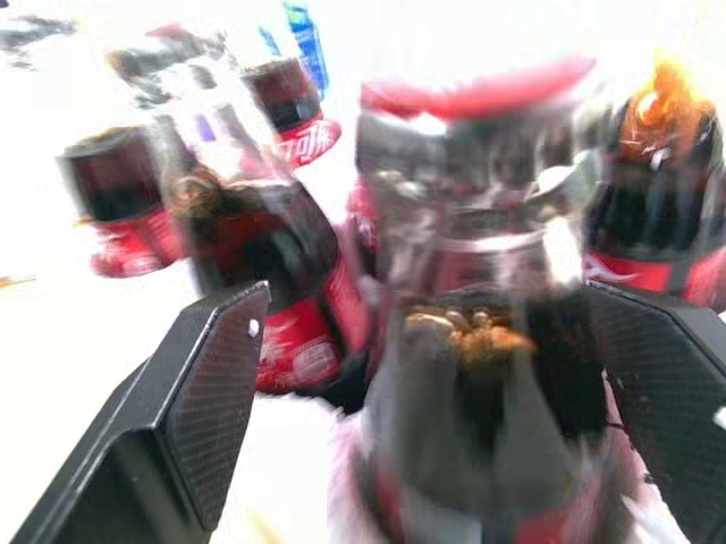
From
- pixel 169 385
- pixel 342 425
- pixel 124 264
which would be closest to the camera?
pixel 169 385

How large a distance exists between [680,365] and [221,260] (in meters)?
0.119

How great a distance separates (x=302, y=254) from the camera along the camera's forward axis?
149 millimetres

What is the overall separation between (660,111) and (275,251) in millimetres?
120

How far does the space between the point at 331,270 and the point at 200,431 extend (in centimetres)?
9.8

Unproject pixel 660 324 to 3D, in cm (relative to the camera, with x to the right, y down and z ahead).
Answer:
(5.0, 0.9, 7.3)

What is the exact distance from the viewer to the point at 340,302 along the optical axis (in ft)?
0.546

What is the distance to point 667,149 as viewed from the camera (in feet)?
0.420

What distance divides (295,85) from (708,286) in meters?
0.210

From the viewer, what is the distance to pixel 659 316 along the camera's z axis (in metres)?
0.073

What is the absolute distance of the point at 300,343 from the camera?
0.159m

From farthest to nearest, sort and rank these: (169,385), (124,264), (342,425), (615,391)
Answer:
(124,264)
(342,425)
(615,391)
(169,385)

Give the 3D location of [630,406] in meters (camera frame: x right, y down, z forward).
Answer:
(0.050, 0.025, 0.081)

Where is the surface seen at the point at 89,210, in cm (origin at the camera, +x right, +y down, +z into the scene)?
(-11.9, -2.7, 19.6)

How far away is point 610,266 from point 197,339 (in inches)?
5.14

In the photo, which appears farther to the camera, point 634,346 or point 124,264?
point 124,264

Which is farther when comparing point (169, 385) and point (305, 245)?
point (305, 245)

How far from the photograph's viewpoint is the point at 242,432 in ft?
0.264

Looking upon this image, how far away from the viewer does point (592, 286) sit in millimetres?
88

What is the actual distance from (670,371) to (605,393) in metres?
0.023

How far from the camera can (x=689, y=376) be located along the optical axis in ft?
0.217

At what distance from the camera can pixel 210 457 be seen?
67 millimetres

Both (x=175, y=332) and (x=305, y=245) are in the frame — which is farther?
(x=305, y=245)
